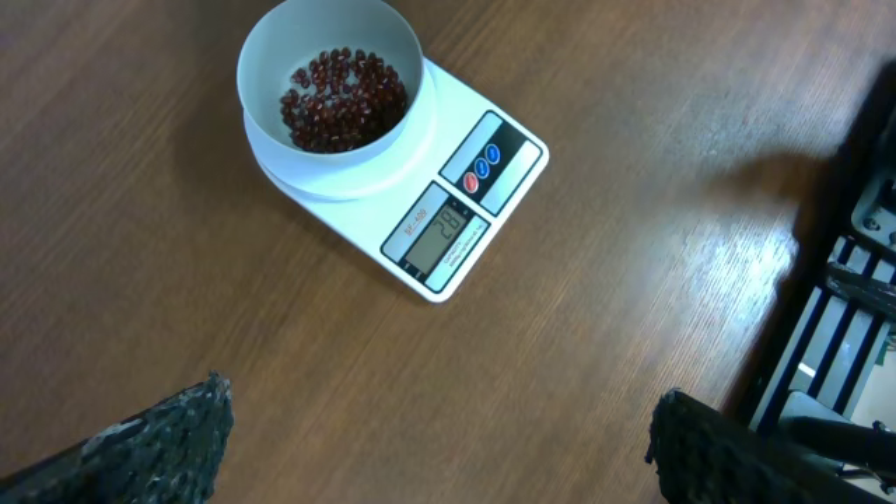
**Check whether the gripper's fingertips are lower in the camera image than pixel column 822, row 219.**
yes

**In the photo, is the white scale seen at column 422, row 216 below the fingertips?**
no

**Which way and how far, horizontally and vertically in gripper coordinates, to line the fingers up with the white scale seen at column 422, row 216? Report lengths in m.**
left 0.020 / down 0.053

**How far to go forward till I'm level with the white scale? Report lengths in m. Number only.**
0.248

